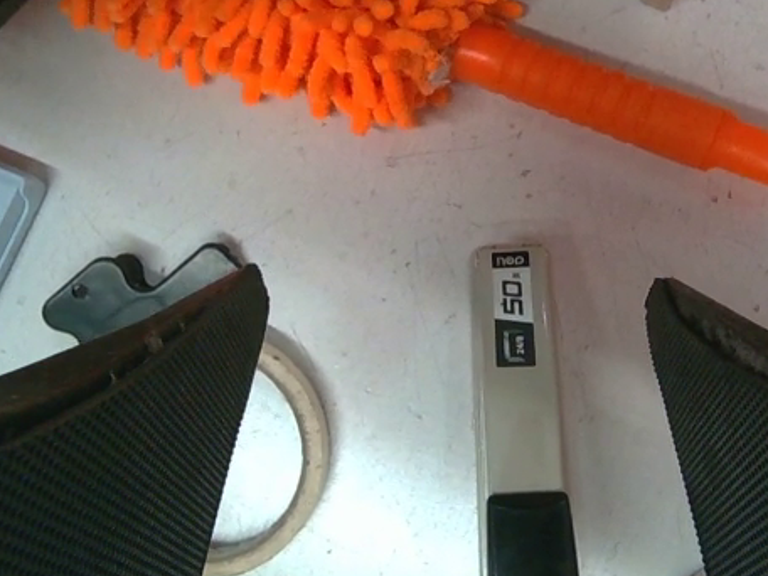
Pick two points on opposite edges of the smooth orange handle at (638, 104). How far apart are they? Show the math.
Physical span ≈ 2.3 cm
Opposite edges: (626, 140), (647, 83)
Apparent span = √((647 − 626)² + (140 − 83)²) = 61 px
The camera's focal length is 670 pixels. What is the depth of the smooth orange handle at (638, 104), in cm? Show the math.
Distance = focal length × physical span / apparent span = 670 × 2.3 / 61 = 25.3 cm
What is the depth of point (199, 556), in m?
0.115
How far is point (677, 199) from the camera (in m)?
0.264
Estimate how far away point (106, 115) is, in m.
0.288
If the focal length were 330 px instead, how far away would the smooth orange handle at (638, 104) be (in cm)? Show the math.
Distance = focal length × physical span / apparent span = 330 × 2.3 / 61 = 12.4 cm
